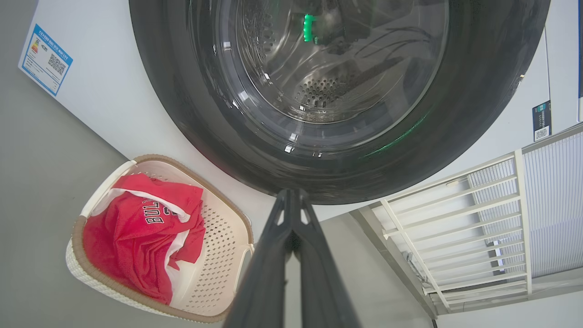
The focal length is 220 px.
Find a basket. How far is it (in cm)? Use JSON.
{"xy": [209, 277], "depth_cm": 51.7}
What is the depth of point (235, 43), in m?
0.359
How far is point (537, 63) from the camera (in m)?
0.296
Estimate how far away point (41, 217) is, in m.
0.365
